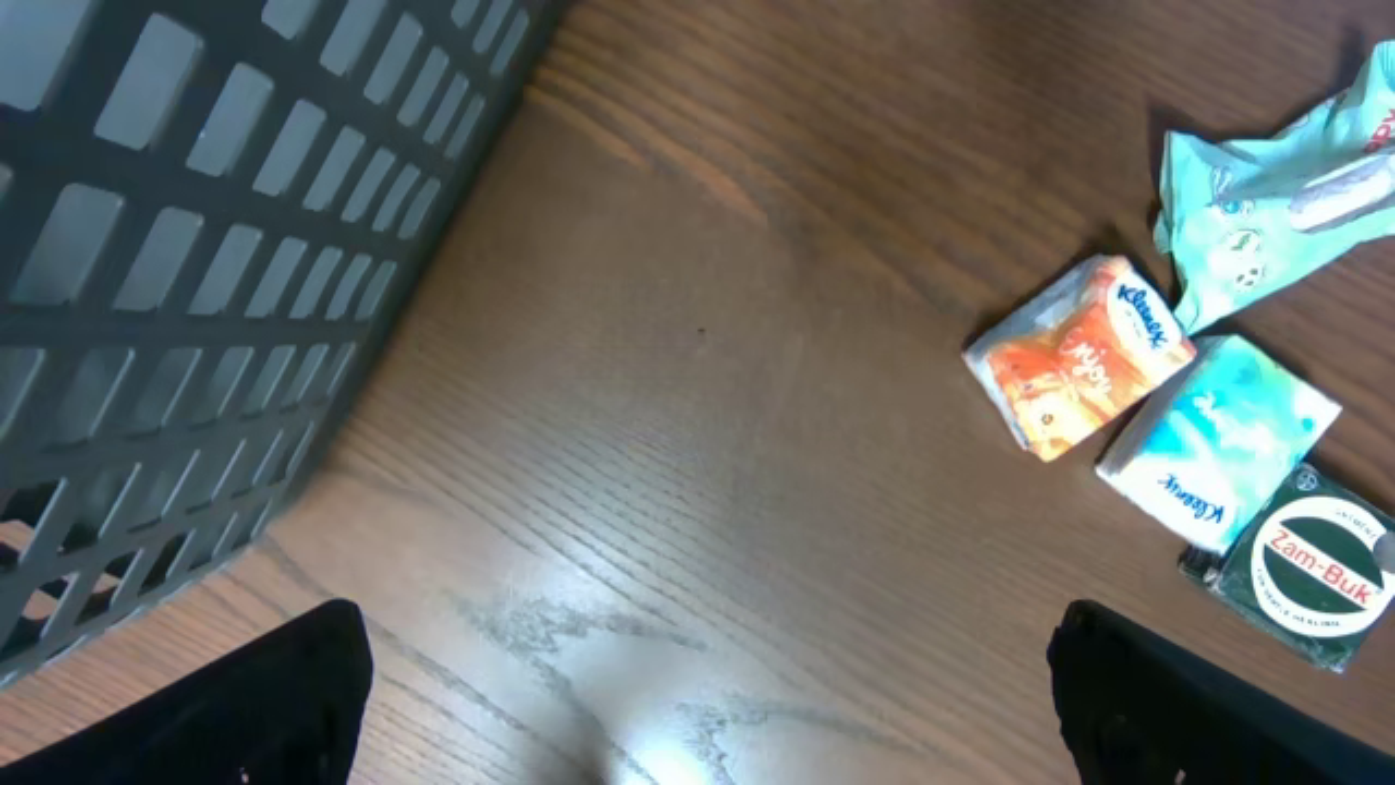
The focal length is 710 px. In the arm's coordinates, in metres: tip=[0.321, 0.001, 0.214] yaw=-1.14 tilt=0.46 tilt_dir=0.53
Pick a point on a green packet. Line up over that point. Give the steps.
Green packet: at (1304, 578)
Where the gripper would land: (722, 469)
Error right in the image: about 0.232 m
Error up in the image: about -0.037 m
Image right, in the arm's axes = (cos(yaw), sin(yaw)) = (cos(-1.14), sin(-1.14)) = (0.418, -0.909)
Image up, in the arm's axes = (-sin(yaw), cos(yaw)) = (0.909, 0.418)
Move = error right * image right + error up * image up = 0.232 * (0.418, -0.909) + (-0.037) * (0.909, 0.418) = (0.063, -0.226) m
New position = tip + move = (0.321, 0.001) + (0.063, -0.226) = (0.384, -0.225) m
Distance to move = sqrt(0.063^2 + (-0.226)^2) = 0.235 m
Lined up before the move (within 0.02 m)? 0.235 >= 0.02, so no
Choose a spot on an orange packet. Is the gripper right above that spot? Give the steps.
Orange packet: at (1086, 347)
Where the gripper would land: (722, 469)
Error right in the image: about 0.141 m
Error up in the image: about 0.053 m
Image right, in the arm's axes = (cos(yaw), sin(yaw)) = (cos(-1.14), sin(-1.14)) = (0.418, -0.909)
Image up, in the arm's axes = (-sin(yaw), cos(yaw)) = (0.909, 0.418)
Move = error right * image right + error up * image up = 0.141 * (0.418, -0.909) + 0.053 * (0.909, 0.418) = (0.107, -0.106) m
New position = tip + move = (0.321, 0.001) + (0.107, -0.106) = (0.428, -0.105) m
Distance to move = sqrt(0.107^2 + (-0.106)^2) = 0.151 m
Lined up (within 0.02 m)? 0.151 >= 0.02, so no
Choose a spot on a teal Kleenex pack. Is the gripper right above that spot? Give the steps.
Teal Kleenex pack: at (1223, 432)
Where the gripper would land: (722, 469)
Error right in the image: about 0.195 m
Error up in the image: about 0.020 m
Image right, in the arm's axes = (cos(yaw), sin(yaw)) = (cos(-1.14), sin(-1.14)) = (0.418, -0.909)
Image up, in the arm's axes = (-sin(yaw), cos(yaw)) = (0.909, 0.418)
Move = error right * image right + error up * image up = 0.195 * (0.418, -0.909) + 0.020 * (0.909, 0.418) = (0.100, -0.169) m
New position = tip + move = (0.321, 0.001) + (0.100, -0.169) = (0.421, -0.168) m
Distance to move = sqrt(0.100^2 + (-0.169)^2) = 0.196 m
Lined up (within 0.02 m)? 0.196 >= 0.02, so no
